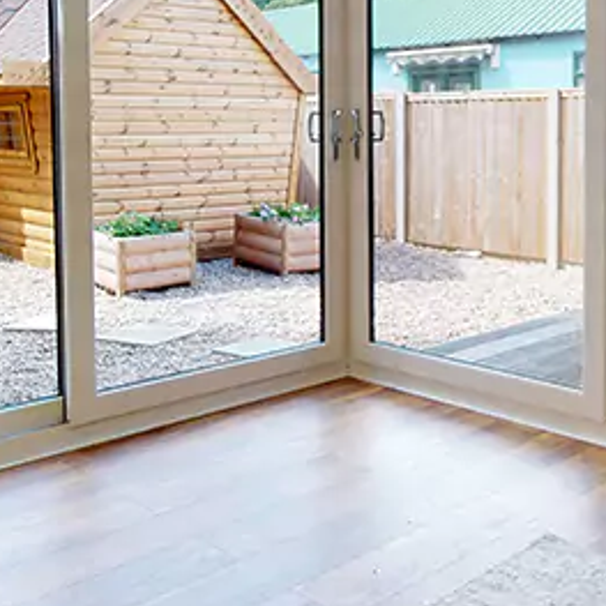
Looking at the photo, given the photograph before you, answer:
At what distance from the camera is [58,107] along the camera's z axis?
11.0 ft

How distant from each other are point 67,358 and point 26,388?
0.23 m

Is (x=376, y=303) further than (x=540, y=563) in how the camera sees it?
Yes

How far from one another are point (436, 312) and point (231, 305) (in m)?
0.96

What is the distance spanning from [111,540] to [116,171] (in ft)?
5.08

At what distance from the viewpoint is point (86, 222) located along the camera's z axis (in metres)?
3.49

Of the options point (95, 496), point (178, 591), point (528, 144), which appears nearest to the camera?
point (178, 591)

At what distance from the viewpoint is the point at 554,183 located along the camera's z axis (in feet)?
12.4

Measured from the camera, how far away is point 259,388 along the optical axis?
4.22 meters

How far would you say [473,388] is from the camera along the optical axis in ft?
13.3

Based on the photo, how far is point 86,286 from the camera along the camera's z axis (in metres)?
3.49

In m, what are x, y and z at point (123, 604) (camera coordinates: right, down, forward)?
(-0.45, 0.74, 2.46)

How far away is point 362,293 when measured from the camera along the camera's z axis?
4473mm

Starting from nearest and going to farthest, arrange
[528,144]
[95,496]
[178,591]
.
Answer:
[178,591] → [95,496] → [528,144]

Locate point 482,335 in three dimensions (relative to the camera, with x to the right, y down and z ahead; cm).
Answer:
(78, 13, 416)

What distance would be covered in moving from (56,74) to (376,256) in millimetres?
1769

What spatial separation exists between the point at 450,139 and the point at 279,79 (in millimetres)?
836

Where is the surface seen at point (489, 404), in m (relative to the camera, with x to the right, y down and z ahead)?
(0.76, 0.40, 3.98)

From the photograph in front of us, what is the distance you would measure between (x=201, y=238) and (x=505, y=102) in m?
1.52

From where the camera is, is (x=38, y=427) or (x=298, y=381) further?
(x=298, y=381)

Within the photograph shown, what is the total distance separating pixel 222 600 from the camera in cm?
249

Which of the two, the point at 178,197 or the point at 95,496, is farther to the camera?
the point at 178,197

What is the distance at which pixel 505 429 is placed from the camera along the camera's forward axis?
148 inches
